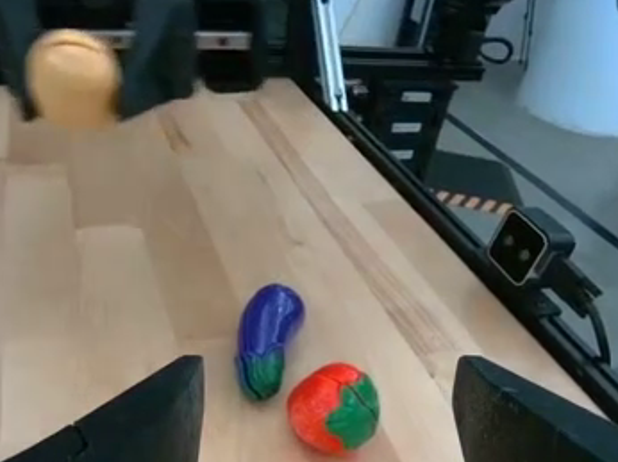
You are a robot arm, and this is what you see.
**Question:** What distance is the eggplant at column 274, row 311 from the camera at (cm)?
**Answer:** 32.7 cm.

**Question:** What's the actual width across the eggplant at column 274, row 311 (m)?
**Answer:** 0.030 m.

